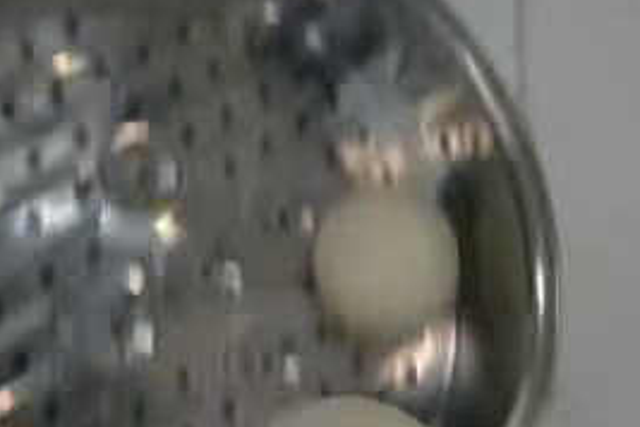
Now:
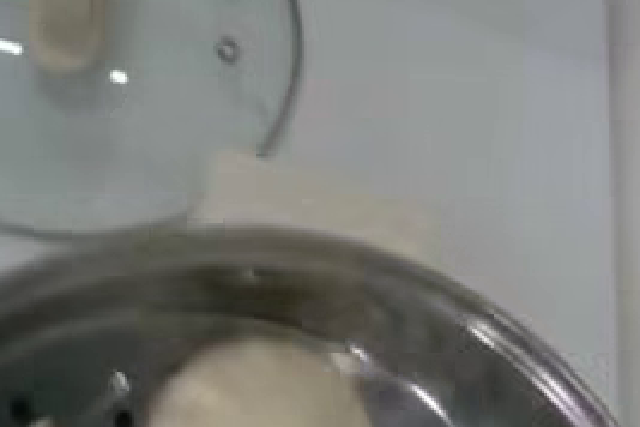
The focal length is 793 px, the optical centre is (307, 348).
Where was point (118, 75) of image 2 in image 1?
out of view
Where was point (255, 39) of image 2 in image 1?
out of view
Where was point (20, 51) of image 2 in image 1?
out of view
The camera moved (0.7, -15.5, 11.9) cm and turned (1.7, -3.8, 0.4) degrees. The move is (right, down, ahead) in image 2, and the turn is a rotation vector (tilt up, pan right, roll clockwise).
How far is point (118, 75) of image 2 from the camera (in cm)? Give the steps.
In image 1: out of view, so can't triangulate
Depth by eye ≈ 44.9 cm
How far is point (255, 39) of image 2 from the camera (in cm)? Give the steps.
In image 1: out of view, so can't triangulate
Depth by eye ≈ 48.5 cm
